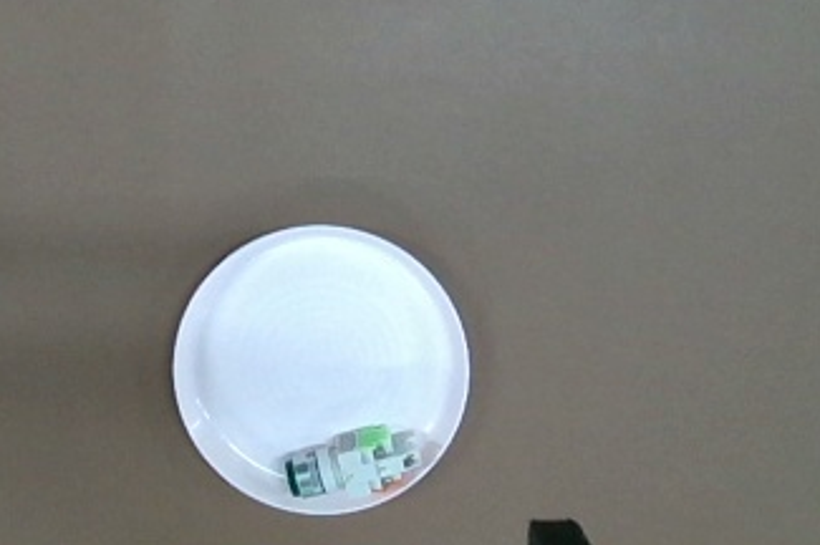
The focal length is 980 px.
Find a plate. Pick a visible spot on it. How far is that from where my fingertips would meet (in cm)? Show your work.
Where the fingertips would meet: at (241, 543), depth ~ 16.4 cm
Plate: at (319, 334), depth ~ 62.1 cm
Ahead = object depth - fingertip depth = 62.1 - 16.4 = 45.7 cm
Right of the fingertips ~ 1.9 cm
Down from the fingertips ~ 3.3 cm
Total distance = sqrt(ahead**2 + right**2 + down**2) = sqrt(45.7**2 + 1.9**2 + 3.3**2) = 45.9 cm
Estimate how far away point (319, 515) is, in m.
0.636
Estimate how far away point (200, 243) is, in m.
0.624
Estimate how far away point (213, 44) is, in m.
0.612
